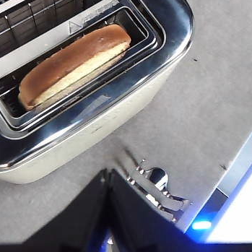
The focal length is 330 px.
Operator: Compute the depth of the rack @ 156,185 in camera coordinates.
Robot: approx. 44.9 cm
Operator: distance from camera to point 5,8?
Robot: approx. 28.4 cm
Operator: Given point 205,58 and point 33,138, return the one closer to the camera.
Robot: point 33,138
